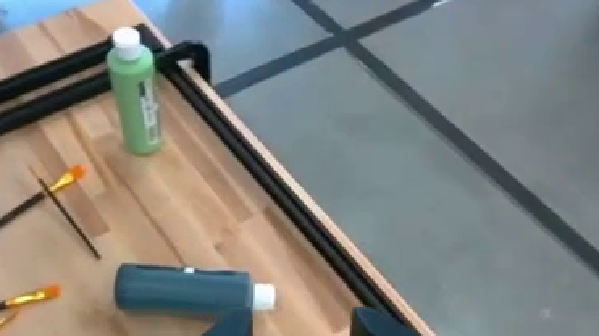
Looking at the green bottle, how wide is it in inches? Leave out the unit. 1.8
Which is at less depth: the thin orange-tipped brush at pixel (78, 170) or the green bottle? green bottle
how far is the green bottle at pixel (131, 60) from the thin orange-tipped brush at pixel (78, 170) in real life
I need it in inches. Leave out the unit. 6.5
